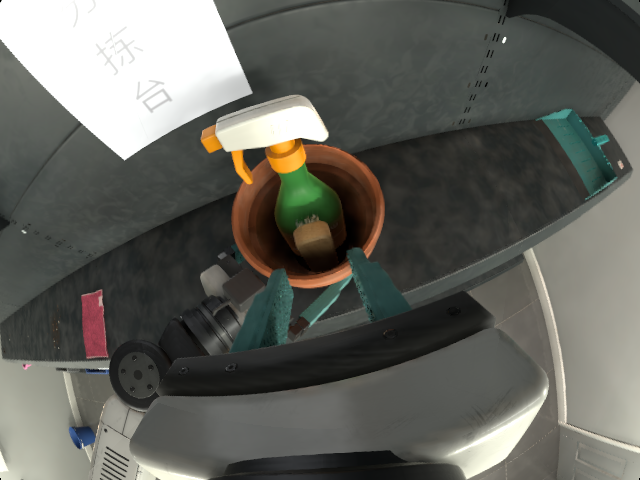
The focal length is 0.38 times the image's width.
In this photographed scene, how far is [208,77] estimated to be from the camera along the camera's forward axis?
20.1 cm

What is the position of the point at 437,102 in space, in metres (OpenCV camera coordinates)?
(0.198, -0.232, 0.326)

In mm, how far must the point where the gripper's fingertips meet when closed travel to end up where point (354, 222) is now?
139

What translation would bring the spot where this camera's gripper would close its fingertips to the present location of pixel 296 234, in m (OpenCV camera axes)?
(-0.022, -0.031, 0.048)

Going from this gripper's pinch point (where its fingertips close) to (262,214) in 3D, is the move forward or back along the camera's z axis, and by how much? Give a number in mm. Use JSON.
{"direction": "forward", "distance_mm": 97}

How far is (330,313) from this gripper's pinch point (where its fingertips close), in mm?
166

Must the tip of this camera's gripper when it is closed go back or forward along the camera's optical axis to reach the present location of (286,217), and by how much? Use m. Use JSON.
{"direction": "forward", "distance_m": 0.076}

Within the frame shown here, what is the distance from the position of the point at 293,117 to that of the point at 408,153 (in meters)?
0.304

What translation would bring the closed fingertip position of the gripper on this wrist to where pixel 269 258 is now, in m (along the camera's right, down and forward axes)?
(-0.053, -0.006, 0.068)

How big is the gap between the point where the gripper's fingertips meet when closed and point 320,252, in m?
0.070

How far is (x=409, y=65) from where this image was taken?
250 millimetres

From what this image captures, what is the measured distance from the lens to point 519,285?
126.6 centimetres

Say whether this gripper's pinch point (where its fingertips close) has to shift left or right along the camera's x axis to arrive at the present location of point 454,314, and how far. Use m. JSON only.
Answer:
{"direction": "right", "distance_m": 0.040}

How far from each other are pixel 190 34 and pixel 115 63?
0.280 ft

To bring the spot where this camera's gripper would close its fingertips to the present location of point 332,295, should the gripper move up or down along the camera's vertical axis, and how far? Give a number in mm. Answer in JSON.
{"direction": "down", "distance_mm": 42}

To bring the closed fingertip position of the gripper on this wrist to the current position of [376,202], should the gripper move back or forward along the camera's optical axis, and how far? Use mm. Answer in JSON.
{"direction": "forward", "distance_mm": 39}

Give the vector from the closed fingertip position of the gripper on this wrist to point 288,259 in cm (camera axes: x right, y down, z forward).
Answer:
(-4.1, 0.0, 13.3)

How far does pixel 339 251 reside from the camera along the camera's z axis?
0.348 metres

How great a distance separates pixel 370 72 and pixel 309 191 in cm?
18.6

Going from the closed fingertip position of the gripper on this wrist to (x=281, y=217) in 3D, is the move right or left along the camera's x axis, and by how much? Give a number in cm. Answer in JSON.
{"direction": "left", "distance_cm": 4.2}
